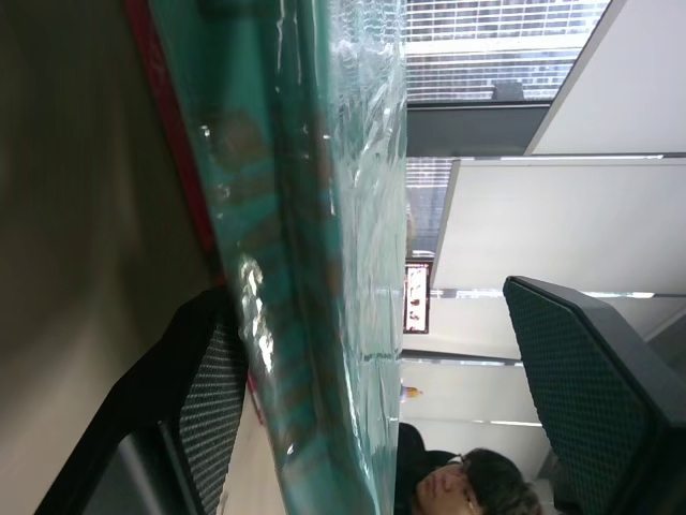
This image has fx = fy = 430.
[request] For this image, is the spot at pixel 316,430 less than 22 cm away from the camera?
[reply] Yes
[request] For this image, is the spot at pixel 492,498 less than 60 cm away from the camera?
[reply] No
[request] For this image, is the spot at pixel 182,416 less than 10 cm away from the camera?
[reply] Yes
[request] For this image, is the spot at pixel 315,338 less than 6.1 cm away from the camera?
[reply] No
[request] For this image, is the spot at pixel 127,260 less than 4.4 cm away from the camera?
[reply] No
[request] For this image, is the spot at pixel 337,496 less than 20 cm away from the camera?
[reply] Yes
